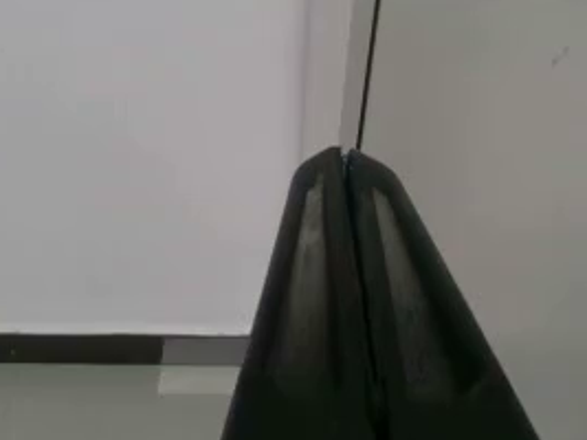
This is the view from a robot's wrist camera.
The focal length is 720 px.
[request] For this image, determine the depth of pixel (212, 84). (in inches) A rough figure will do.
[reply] Roughly 26 in from the viewpoint.
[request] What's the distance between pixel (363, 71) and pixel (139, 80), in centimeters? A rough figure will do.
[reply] About 39 cm apart.
